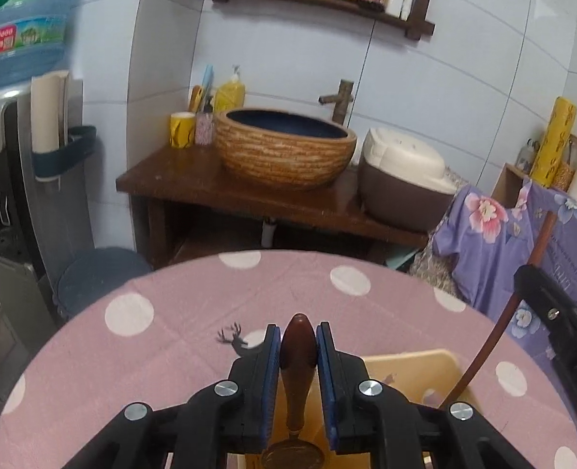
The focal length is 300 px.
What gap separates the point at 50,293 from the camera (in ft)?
1.992

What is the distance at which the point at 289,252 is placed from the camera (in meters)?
0.501

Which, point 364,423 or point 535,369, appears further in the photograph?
point 535,369

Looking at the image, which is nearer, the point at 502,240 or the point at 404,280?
the point at 404,280

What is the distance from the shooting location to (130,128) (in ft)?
2.168

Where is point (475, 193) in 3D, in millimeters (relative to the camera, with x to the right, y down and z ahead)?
(496, -118, 677)

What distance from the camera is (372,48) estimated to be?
83.1 centimetres

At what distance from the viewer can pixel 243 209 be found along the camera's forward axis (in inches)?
25.98

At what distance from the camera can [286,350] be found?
0.364 feet

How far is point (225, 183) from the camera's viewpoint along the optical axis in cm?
69.4

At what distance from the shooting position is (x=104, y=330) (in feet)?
0.975

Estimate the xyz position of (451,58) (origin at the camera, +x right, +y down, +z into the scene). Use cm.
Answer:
(56.8, -64.0, 80.3)

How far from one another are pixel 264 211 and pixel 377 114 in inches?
23.60

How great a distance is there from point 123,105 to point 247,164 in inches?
14.26

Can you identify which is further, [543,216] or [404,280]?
[543,216]

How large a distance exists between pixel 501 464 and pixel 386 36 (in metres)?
1.090

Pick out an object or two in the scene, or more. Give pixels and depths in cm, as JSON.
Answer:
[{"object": "cream plastic utensil holder", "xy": [414, 363], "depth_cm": 16.6}, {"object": "dark wooden-handled spoon", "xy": [298, 377], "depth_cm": 11.0}]

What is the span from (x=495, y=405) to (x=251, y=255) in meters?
0.438
